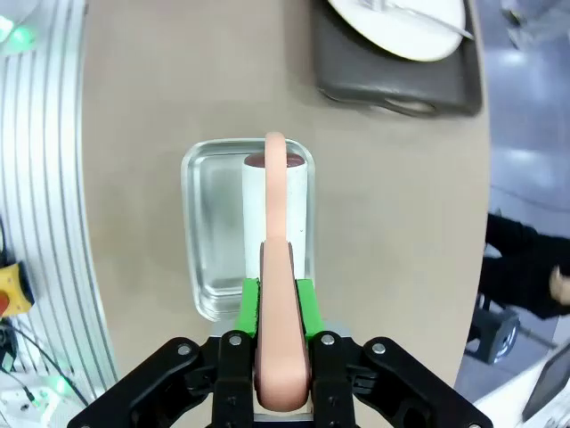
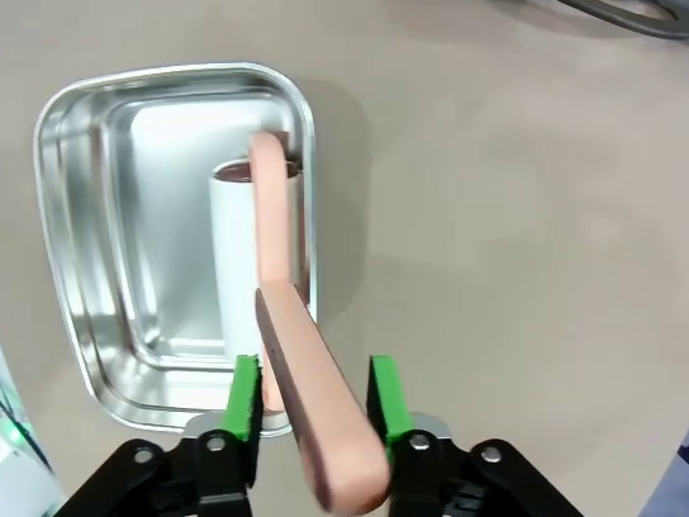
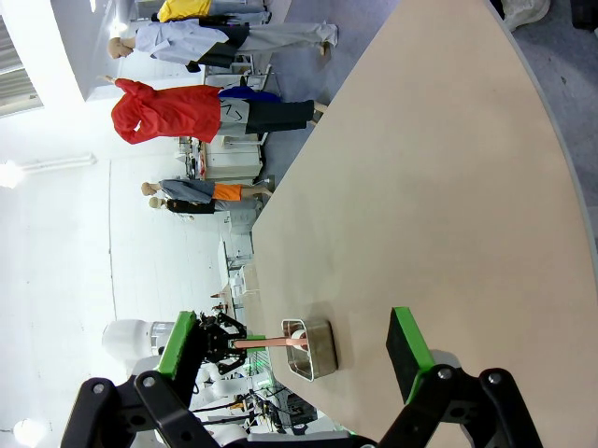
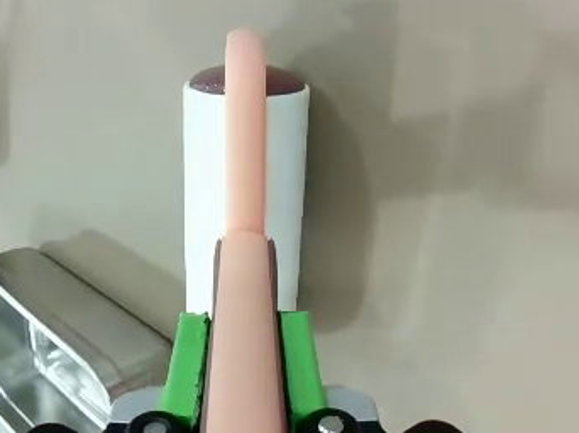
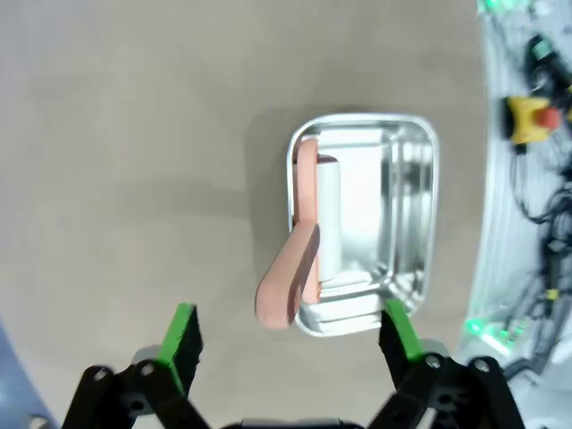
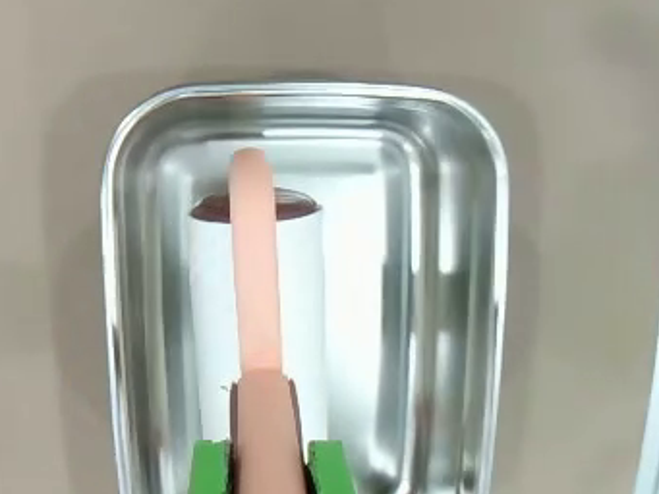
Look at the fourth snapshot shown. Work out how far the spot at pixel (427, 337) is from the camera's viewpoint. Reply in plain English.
Around 0.222 m.
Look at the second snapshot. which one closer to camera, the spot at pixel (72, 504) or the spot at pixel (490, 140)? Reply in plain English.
The spot at pixel (72, 504) is the nearer one.
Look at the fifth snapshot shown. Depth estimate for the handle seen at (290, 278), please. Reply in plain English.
It's roughly 0.153 m from the lens.
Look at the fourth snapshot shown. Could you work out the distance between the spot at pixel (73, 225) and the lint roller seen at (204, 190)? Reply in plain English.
Estimated: 0.191 m.
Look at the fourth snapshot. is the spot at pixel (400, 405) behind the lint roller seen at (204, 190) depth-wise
Yes.
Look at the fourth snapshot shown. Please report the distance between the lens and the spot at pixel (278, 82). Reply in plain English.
The depth is 0.204 m.
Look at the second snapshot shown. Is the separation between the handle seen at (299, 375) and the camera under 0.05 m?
No.
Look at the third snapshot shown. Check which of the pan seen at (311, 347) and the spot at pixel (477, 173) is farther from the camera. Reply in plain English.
The pan seen at (311, 347) lies farther out.
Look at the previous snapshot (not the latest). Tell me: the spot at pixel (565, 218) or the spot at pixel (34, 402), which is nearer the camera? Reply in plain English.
The spot at pixel (34, 402) is nearer.
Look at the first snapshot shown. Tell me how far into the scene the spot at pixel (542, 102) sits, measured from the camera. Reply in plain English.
The spot at pixel (542, 102) sits about 1.585 m away.
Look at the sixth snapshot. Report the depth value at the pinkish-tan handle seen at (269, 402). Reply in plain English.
Looks like 0.152 m.
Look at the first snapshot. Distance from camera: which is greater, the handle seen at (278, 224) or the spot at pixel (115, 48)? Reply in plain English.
The spot at pixel (115, 48), by depth.
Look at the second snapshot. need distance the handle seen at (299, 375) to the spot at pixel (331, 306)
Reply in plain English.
Around 0.143 m, point to point.
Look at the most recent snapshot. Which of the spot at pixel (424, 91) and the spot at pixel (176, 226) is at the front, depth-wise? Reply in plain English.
the spot at pixel (424, 91)
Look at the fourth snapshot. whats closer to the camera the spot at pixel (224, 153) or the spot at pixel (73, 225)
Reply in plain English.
Pretty sure it's the spot at pixel (224, 153).
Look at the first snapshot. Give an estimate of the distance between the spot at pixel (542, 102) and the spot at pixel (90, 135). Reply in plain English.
~2.442 m
